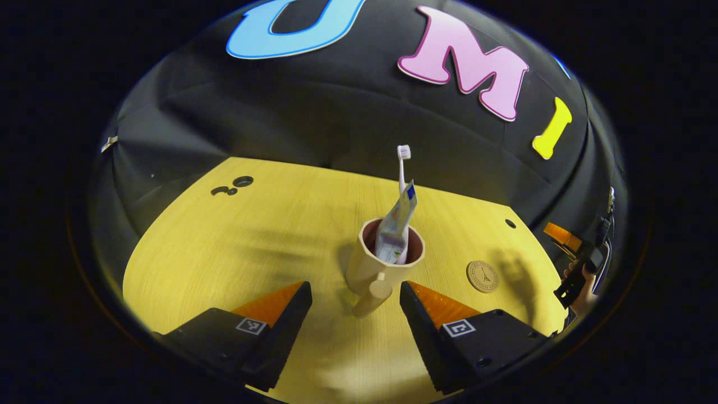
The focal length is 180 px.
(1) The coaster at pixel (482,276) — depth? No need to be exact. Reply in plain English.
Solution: Somewhere near 27cm.
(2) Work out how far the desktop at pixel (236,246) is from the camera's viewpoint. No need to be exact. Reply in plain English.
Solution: 23cm from the camera.
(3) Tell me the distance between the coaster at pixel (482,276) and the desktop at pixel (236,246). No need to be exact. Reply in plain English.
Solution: It comes to 45cm.
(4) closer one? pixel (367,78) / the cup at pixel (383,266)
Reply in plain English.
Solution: The cup at pixel (383,266) sits closer.
